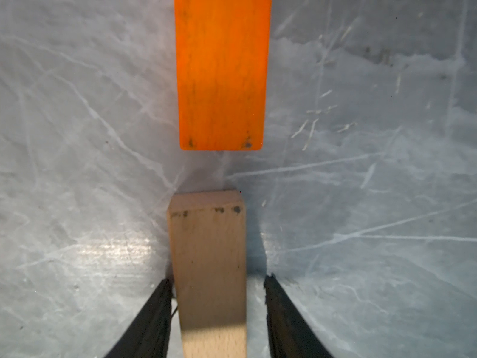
For a straight-on approach to the orange plank at <222, 29>, shift the end effector 0.0 cm right and 9.8 cm up.
Measured along the approach axis, the fingertips are short of the orange plank at <222, 29> by 1.0 cm.
The sideways correction needed to align the end effector with the plain tan plank at <206, 217> is 0.5 cm left.
